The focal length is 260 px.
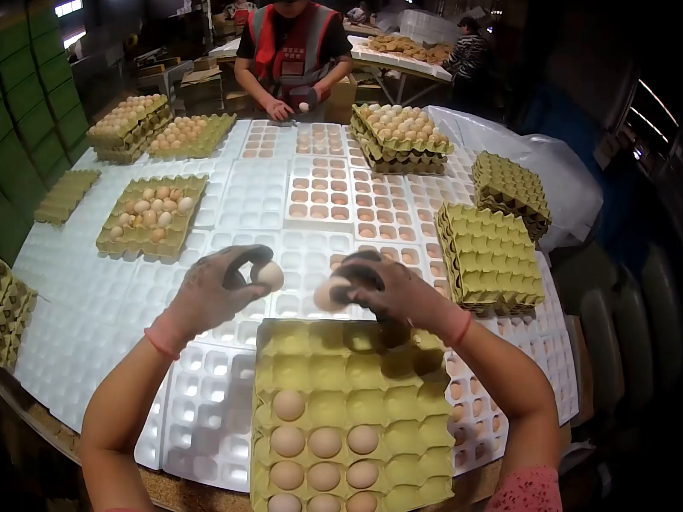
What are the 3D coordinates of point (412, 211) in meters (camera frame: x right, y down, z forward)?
(0.211, -0.130, 0.746)

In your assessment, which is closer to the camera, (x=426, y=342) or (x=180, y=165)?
(x=426, y=342)

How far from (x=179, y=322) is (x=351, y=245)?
471 millimetres

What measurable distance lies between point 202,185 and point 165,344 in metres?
0.568

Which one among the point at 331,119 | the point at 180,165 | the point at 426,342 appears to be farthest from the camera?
the point at 331,119

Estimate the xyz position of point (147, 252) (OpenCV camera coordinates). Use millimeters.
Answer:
(-480, -7, 523)

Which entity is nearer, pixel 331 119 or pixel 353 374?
pixel 353 374

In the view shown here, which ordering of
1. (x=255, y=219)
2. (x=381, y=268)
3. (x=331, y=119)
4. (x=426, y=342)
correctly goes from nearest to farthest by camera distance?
(x=381, y=268), (x=426, y=342), (x=255, y=219), (x=331, y=119)

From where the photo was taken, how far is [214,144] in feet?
2.496

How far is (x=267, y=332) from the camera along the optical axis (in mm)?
344

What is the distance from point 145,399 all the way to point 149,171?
838 mm

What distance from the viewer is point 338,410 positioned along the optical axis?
0.977 feet

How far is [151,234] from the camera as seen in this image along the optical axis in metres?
0.518

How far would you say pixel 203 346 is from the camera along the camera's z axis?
0.447 meters

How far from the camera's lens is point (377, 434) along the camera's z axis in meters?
0.284

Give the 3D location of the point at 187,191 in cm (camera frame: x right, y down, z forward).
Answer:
(-42.5, -17.9, 62.1)

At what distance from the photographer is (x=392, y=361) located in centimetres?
34.4

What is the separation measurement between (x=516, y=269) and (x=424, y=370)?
40.3 centimetres

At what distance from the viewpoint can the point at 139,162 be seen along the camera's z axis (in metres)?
0.734

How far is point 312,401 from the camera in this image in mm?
301

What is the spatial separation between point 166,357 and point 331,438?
21.9cm

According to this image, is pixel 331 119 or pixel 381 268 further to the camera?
pixel 331 119

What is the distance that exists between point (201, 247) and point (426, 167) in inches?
29.80
